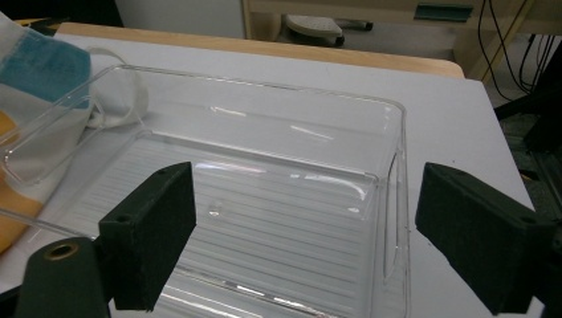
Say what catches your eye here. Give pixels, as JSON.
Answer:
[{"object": "tray", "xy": [265, 85]}]

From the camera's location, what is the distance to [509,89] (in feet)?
4.368

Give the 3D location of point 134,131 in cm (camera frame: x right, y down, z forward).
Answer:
(-15.9, -2.9, 31.2)

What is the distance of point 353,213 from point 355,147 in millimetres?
81

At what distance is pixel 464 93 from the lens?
1.166 ft

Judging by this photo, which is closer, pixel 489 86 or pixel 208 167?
pixel 208 167

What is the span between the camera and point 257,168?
27.0cm

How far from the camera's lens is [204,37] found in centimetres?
54.0

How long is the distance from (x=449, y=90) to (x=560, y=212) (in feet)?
2.955

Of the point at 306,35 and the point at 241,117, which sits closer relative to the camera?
the point at 241,117

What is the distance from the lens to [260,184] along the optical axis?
25.6cm

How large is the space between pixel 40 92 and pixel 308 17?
1.895 m

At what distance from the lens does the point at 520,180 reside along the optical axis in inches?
9.98

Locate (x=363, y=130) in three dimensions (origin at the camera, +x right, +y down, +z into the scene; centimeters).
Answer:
(8.8, -3.0, 30.3)

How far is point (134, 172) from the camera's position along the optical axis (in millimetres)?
268

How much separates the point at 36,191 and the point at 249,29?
55.82 inches

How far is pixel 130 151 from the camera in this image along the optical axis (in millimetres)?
290

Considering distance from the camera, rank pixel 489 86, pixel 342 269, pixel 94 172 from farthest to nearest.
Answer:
pixel 489 86 → pixel 94 172 → pixel 342 269
